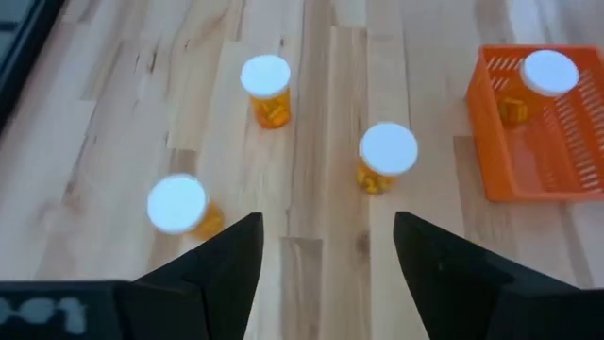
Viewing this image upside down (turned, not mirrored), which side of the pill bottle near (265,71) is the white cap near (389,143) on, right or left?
left

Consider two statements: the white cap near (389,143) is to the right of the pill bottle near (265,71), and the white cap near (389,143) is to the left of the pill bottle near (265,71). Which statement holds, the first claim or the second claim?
the first claim

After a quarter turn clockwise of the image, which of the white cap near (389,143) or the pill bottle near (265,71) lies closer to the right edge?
the pill bottle

